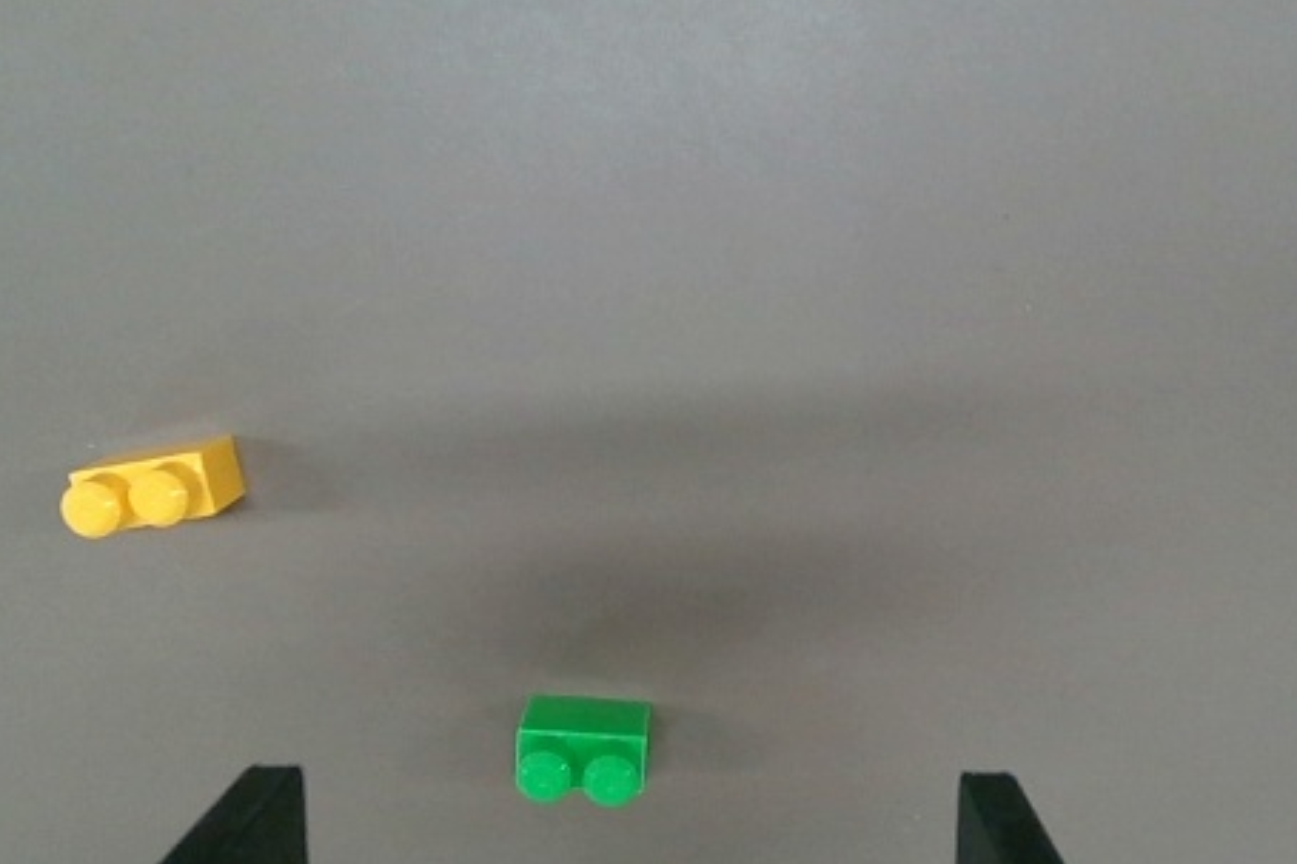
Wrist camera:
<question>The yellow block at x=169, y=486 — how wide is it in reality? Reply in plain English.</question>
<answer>The yellow block at x=169, y=486 is approximately 34 millimeters in width.</answer>
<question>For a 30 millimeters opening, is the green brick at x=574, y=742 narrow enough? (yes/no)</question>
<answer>no</answer>
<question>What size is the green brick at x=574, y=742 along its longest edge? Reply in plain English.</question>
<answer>Along its longest axis, the green brick at x=574, y=742 measures 62 millimeters.</answer>
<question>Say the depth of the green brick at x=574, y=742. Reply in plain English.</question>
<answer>In camera coordinates, the green brick at x=574, y=742 has a depth of 532 millimeters.</answer>
